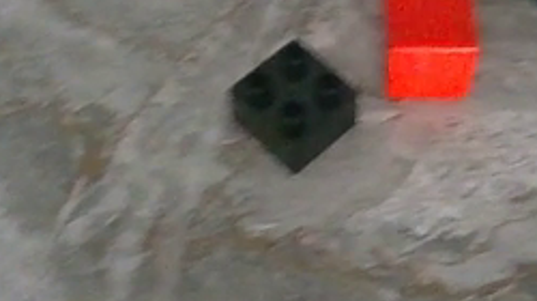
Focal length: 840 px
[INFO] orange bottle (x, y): Not in view
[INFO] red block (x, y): (428, 3)
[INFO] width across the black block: 3.6 cm
